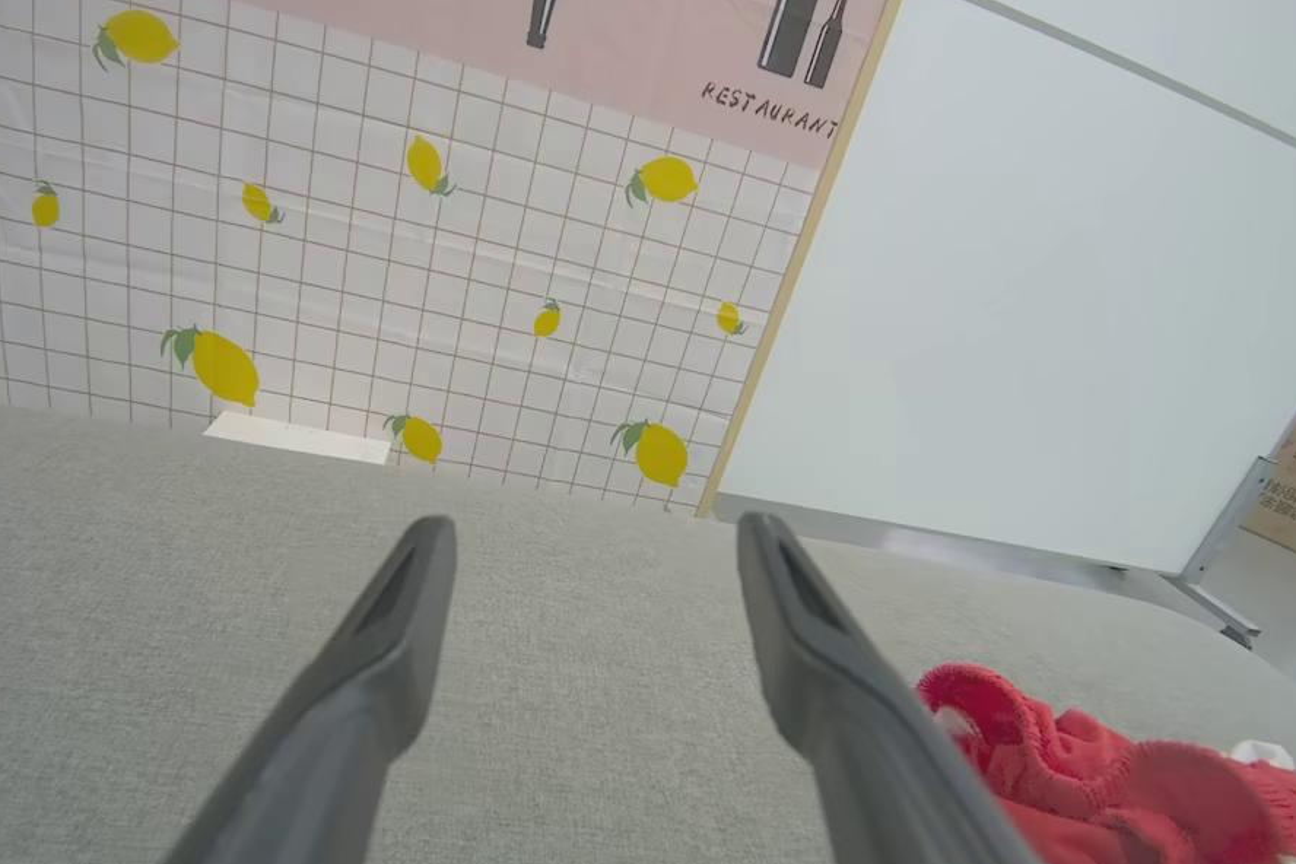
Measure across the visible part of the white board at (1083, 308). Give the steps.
Real size: about 73.7 cm
Endpoints: (995, 538), (1167, 90)
Apparent size = sqrt((1167 - 995)^2 + (538 - 90)^2) = 480 px
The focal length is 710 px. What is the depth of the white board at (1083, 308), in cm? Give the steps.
Distance = focal length * real size / apparent size = 710 * 73.7 / 480 = 109.0 cm
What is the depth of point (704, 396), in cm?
96.9
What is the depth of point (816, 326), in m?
1.070
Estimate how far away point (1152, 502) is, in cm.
130.2
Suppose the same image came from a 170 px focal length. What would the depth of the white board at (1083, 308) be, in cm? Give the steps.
Distance = focal length * real size / apparent size = 170 * 73.7 / 480 = 26.1 cm
